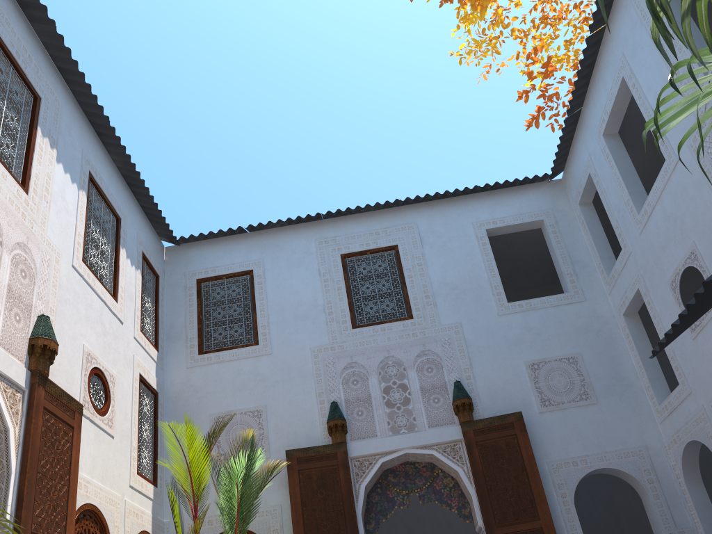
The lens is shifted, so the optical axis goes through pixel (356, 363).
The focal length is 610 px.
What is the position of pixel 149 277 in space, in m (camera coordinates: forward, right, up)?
(6.42, -2.17, 0.91)

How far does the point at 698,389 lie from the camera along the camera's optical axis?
4.81m

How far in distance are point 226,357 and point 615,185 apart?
4131 millimetres

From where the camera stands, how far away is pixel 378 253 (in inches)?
267

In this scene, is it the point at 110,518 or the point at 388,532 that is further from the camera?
the point at 388,532

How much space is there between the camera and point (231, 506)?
4.76 metres

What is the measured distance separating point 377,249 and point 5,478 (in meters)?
4.43

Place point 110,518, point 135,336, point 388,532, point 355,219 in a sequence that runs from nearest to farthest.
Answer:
point 110,518 < point 135,336 < point 355,219 < point 388,532

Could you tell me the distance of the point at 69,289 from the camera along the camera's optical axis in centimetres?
453

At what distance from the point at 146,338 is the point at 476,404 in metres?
3.26

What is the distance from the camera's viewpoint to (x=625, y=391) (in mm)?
5771

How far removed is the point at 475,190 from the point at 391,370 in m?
2.50

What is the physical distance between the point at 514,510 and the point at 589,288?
2506 mm

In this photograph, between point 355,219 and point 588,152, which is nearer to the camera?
point 588,152

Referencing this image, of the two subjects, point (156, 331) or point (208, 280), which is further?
point (208, 280)

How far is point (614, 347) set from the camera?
598 cm

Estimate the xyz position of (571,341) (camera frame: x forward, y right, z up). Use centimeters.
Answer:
(605, 214, 21)

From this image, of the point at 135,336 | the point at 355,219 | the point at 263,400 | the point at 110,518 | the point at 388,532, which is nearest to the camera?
the point at 110,518

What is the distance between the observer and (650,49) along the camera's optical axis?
4.68m

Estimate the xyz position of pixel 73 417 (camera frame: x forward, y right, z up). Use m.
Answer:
(4.12, -1.91, -0.37)

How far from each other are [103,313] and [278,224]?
8.58 ft

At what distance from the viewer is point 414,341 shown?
621 centimetres

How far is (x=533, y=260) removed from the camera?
837 cm
